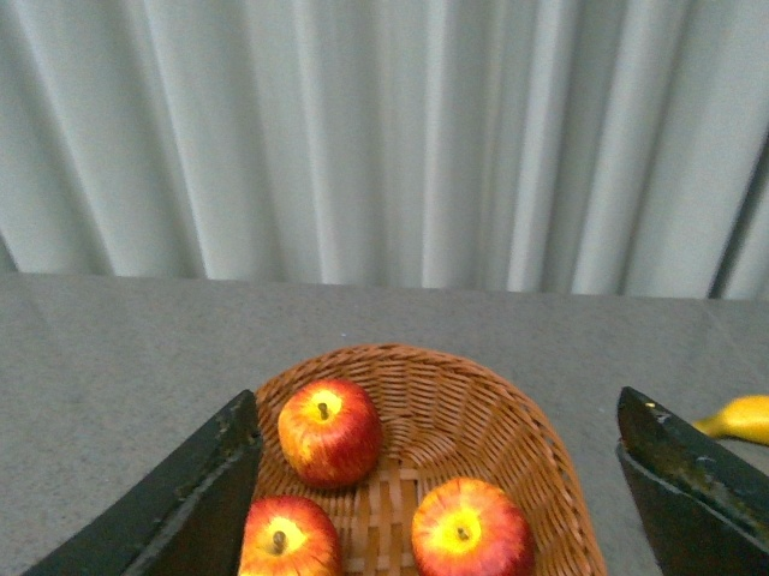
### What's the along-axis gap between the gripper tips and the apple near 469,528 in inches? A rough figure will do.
3 inches ahead.

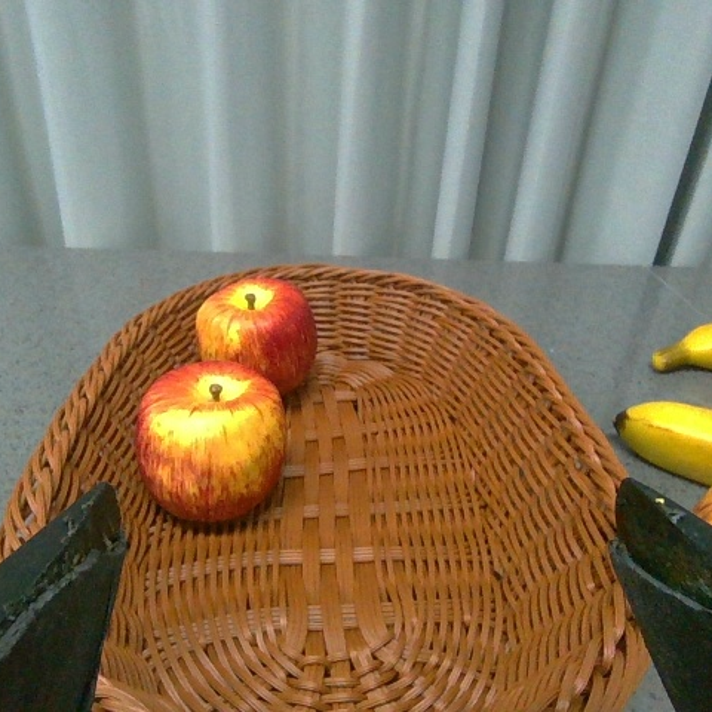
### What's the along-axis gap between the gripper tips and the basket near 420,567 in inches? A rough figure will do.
4 inches ahead.

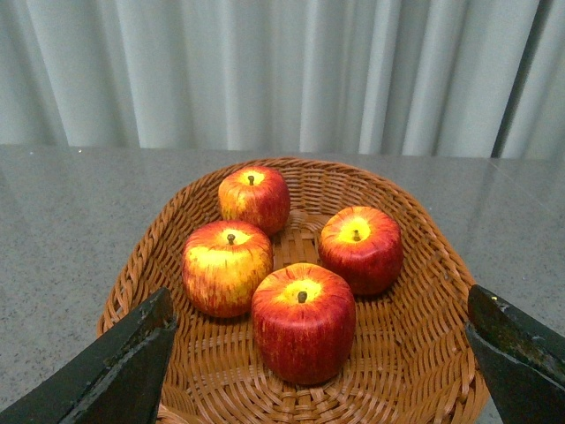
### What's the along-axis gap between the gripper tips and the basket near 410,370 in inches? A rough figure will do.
3 inches ahead.

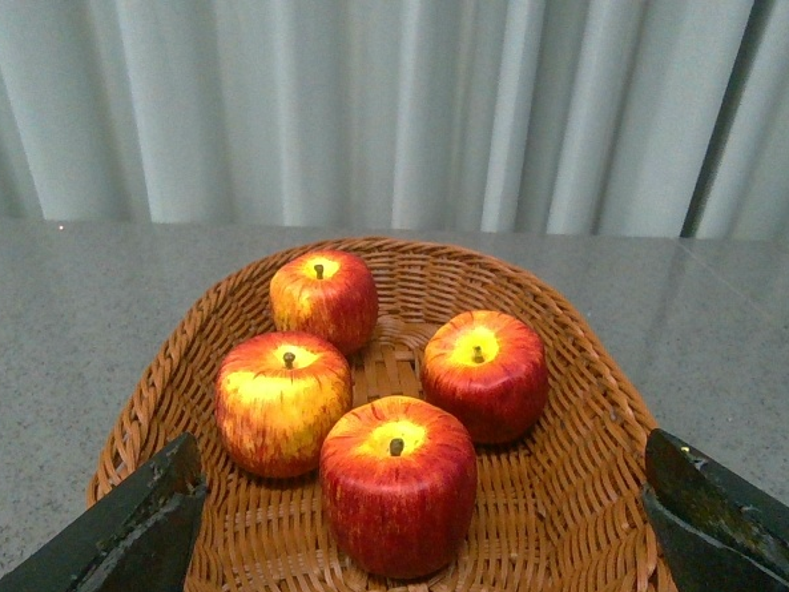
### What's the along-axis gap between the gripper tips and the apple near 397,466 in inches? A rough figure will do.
3 inches ahead.

